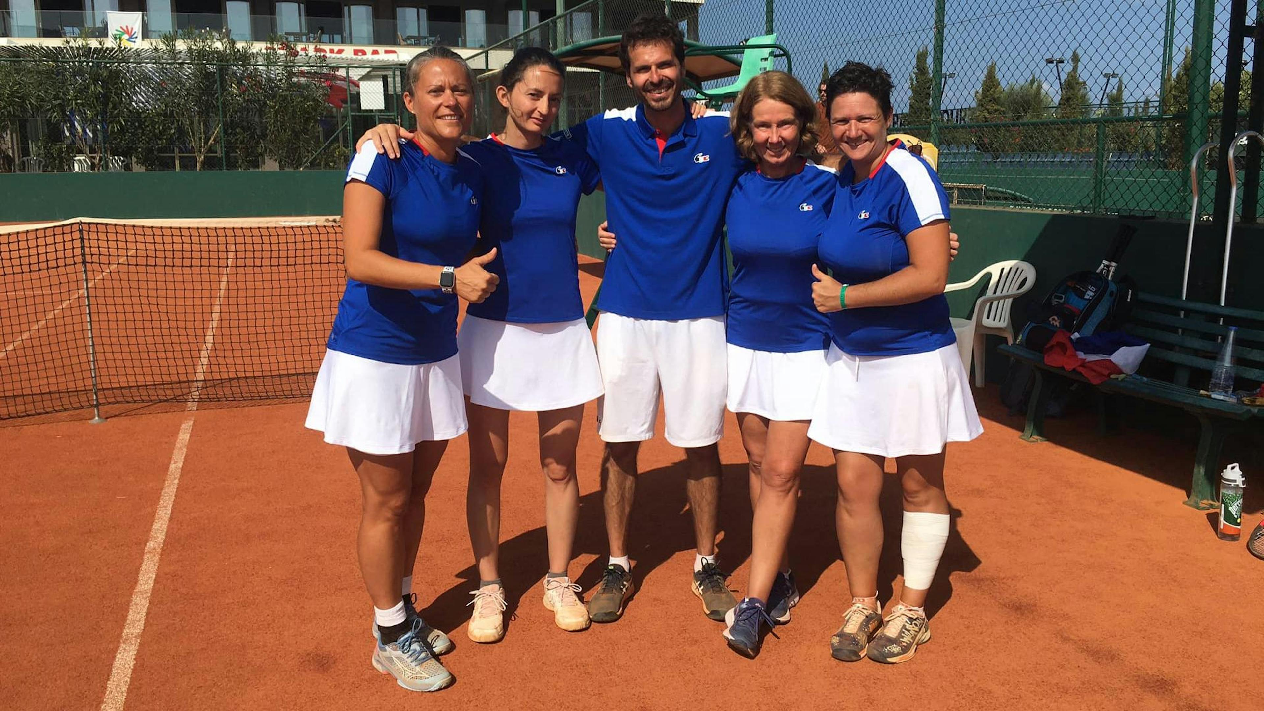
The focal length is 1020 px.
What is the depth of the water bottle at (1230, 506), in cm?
456.2
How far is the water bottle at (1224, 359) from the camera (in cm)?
517.2
